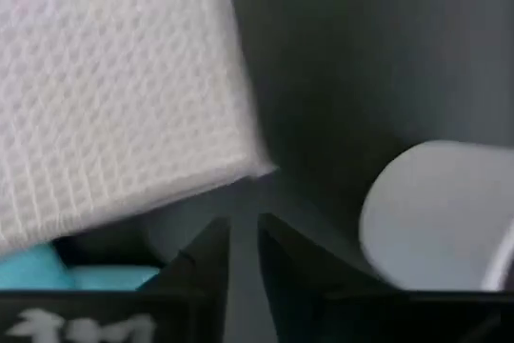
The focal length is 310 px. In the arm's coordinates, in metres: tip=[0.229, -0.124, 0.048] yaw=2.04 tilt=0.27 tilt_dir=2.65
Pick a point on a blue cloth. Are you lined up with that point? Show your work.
Blue cloth: pixel (32, 270)
Going straight down, the gripper lands at: (207, 184)
Offset right in the picture ≈ -0.083 m
Offset up in the picture ≈ -0.029 m
Picture right, in the arm's axes = (cos(yaw), sin(yaw)) = (cos(2.04), sin(2.04)) = (-0.452, 0.892)
Picture up, in the arm's axes = (-sin(yaw), cos(yaw)) = (-0.892, -0.452)
Move = offset right × picture right + offset up × picture up = -0.083 × (-0.452, 0.892) + (-0.029) × (-0.892, -0.452) = (0.063, -0.061) m
Goal = tip + move = (0.229, -0.124) + (0.063, -0.061) = (0.292, -0.185) m
Distance to move = √(0.063² + (-0.061)²) = 0.088 m
Lined up (within 0.02 m)? 0.088 ≥ 0.02, so no
